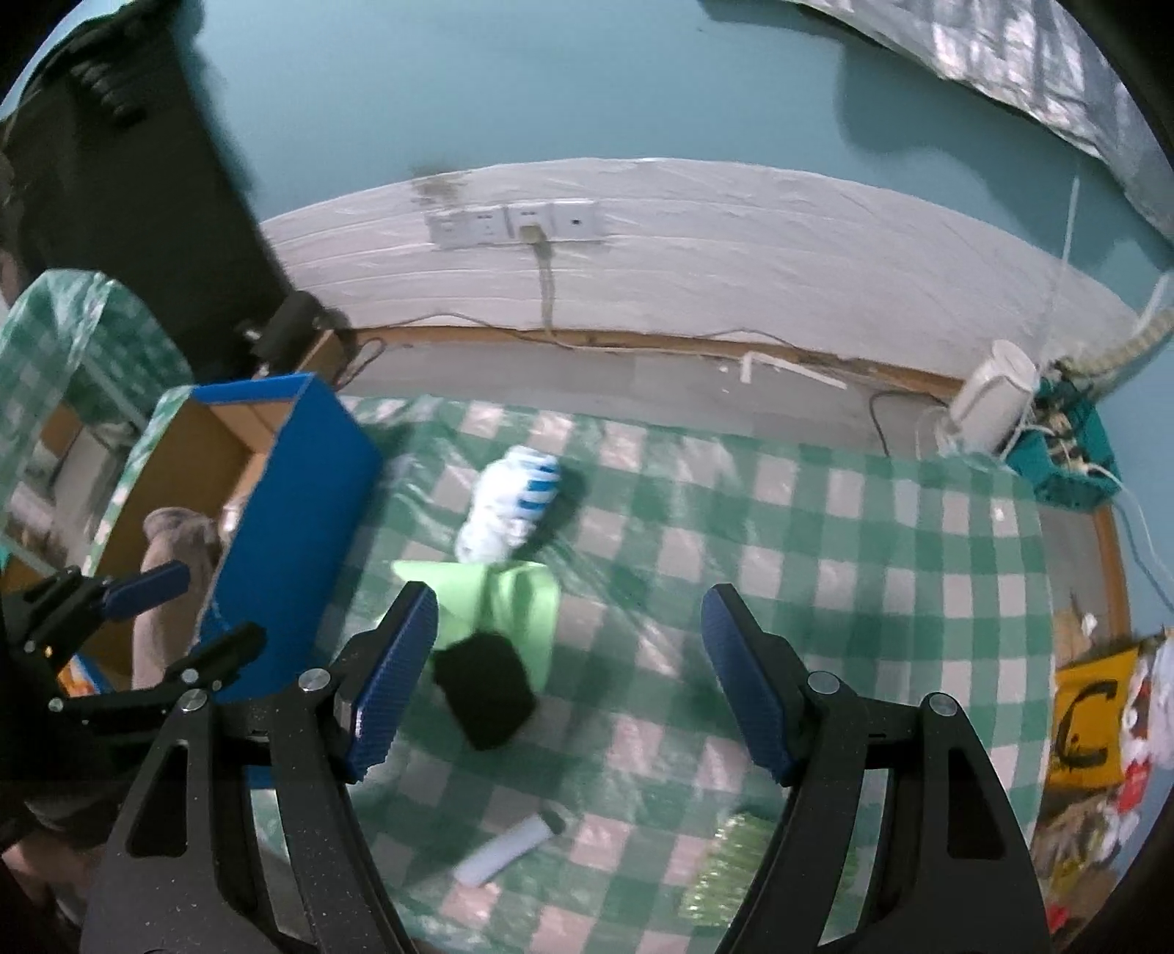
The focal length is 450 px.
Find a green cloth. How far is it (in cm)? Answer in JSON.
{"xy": [514, 602], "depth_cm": 28.5}
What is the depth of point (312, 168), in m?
0.664
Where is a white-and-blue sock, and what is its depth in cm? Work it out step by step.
Position in the image: (514, 503)
Edges: (488, 565), (530, 447)
Size in pixels = √((530 − 488)² + (565 − 447)²) = 125 px
Real size ≈ 8.3 cm
Depth = focal length × real size / size in pixels = 450 × 8.3 / 125 = 29.9 cm
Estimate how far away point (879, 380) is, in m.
0.783
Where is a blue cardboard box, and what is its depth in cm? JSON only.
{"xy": [294, 514], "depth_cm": 27.4}
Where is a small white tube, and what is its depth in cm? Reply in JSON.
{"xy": [507, 848], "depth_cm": 20.0}
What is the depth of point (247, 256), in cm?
79.9
